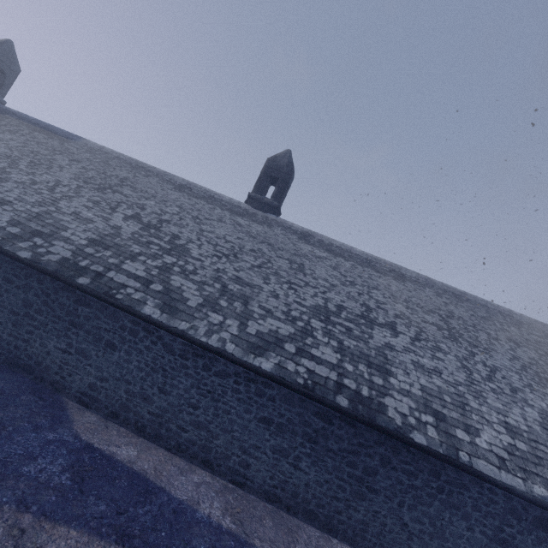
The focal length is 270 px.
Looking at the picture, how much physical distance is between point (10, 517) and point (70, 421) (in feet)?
8.87

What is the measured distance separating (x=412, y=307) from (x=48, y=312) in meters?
12.8

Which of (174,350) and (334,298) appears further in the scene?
(334,298)

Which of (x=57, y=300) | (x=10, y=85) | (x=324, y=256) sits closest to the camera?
(x=57, y=300)

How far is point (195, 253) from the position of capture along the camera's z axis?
10.4m

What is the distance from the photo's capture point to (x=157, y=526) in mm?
4996

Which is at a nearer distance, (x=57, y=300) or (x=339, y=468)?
(x=339, y=468)

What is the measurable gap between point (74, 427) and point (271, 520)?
5.13 m

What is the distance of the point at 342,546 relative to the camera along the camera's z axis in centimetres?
648

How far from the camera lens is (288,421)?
7105mm

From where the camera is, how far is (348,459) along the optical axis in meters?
6.91

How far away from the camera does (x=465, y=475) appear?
6742mm

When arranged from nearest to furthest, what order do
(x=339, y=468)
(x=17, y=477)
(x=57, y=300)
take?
(x=17, y=477) < (x=339, y=468) < (x=57, y=300)

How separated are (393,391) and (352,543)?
12.1 feet

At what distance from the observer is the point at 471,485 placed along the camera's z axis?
21.9 ft

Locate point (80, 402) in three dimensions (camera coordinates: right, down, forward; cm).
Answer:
(-525, 349, 742)

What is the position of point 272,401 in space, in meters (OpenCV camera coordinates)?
(-0.03, 3.34, 7.20)

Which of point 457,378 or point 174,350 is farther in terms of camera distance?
point 457,378

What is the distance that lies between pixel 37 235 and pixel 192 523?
30.5 ft

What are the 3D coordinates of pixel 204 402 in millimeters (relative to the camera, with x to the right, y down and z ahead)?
(-1853, 3400, 7277)

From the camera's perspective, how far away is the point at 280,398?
7203 millimetres

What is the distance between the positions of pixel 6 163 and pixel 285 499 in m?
16.3

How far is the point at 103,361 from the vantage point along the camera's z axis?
7562mm
